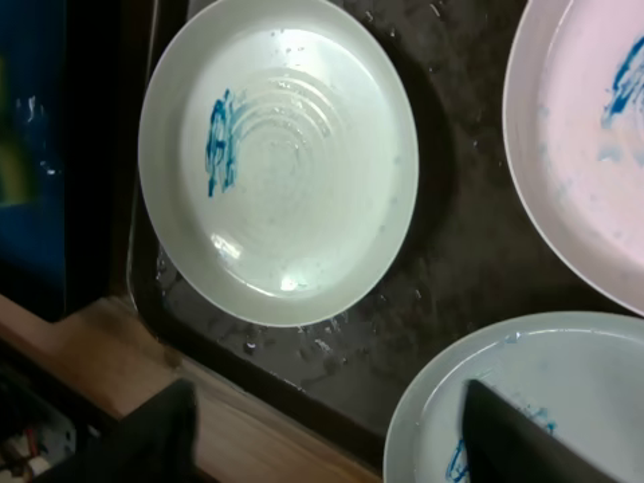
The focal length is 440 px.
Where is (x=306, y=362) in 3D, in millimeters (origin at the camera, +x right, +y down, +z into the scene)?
(-10, 78, 279)

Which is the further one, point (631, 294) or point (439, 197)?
point (439, 197)

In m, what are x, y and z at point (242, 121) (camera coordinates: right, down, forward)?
(-0.048, -0.072, 0.263)

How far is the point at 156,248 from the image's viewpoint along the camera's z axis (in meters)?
0.321

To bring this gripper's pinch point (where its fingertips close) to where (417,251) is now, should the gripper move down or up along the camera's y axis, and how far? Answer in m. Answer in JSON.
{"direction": "up", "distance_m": 0.029}

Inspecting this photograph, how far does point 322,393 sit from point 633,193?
0.201 metres

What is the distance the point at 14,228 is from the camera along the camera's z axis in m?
0.396

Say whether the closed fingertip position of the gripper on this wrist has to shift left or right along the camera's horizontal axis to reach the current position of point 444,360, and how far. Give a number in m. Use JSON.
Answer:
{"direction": "right", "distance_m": 0.060}

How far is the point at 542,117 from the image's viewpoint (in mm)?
182

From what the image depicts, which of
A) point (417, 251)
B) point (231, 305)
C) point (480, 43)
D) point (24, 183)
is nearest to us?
point (480, 43)

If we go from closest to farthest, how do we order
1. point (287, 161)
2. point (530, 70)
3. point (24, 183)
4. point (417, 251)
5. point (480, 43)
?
1. point (530, 70)
2. point (480, 43)
3. point (417, 251)
4. point (287, 161)
5. point (24, 183)

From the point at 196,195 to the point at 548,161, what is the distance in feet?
0.687

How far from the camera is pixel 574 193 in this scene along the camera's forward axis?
187mm

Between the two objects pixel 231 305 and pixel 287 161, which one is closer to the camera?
pixel 287 161

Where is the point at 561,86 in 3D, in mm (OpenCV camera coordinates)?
(99, -64, 177)

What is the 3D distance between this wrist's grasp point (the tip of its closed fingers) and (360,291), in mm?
135

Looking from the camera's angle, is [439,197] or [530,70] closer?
[530,70]

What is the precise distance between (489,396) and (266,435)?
0.850ft

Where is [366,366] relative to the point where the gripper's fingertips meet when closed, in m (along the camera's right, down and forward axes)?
(0.026, 0.040, 0.164)

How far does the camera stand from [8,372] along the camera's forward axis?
0.418 metres

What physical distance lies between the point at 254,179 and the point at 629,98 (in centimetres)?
19.1

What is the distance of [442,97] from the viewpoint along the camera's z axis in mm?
211

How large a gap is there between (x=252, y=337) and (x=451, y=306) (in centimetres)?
13.6

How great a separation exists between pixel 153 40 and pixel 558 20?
236mm

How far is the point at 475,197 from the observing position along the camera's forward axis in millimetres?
213

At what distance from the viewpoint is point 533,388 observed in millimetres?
213

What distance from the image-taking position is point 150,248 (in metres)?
0.323
